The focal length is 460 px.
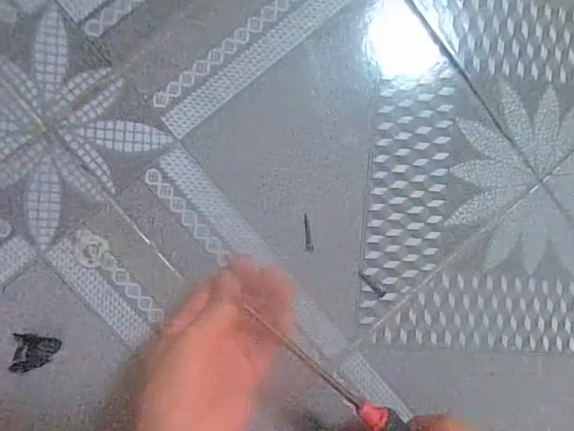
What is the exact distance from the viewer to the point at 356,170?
40.7cm

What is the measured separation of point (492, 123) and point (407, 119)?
0.079 meters

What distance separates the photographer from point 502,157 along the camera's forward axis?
419 mm

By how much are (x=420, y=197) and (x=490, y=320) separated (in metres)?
0.135

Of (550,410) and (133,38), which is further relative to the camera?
(550,410)

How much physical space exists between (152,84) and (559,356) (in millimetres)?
445

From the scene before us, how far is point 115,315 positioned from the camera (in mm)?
383

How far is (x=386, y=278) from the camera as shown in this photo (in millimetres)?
411

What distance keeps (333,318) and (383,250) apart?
0.076 meters

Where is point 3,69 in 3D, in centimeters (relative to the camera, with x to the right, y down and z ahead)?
(-22.0, -11.3, 37.5)

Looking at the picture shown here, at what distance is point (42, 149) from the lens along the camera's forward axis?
37.8cm

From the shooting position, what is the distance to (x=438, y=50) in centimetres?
41.3

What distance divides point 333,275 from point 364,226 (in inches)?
2.03

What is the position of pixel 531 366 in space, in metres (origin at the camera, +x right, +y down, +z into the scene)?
(0.235, 0.145, 0.428)

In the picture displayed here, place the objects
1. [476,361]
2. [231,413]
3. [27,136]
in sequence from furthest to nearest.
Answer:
[476,361]
[27,136]
[231,413]

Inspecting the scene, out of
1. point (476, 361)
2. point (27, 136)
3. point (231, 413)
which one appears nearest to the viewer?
point (231, 413)

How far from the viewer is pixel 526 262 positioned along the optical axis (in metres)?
0.422

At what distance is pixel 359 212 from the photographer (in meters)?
0.408

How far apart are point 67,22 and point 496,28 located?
0.363 m

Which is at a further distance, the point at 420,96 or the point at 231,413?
the point at 420,96

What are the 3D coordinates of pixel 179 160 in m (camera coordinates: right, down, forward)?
(-0.089, -0.046, 0.390)

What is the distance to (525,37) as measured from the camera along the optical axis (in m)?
0.417
